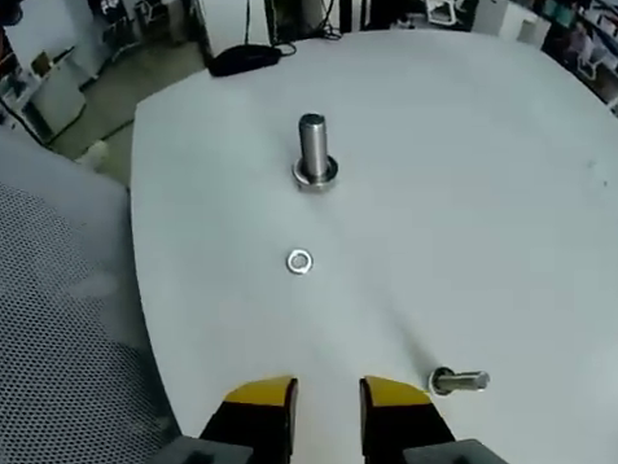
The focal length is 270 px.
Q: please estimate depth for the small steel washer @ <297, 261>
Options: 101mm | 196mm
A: 196mm
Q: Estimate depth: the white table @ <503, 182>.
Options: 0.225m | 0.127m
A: 0.225m
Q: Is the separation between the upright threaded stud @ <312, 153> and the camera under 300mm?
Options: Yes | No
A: Yes
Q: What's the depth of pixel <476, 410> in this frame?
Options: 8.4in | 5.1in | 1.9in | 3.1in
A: 5.1in
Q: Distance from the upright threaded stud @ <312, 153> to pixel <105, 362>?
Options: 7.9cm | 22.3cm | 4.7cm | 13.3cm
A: 22.3cm
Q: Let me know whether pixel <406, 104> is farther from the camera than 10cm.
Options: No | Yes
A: Yes
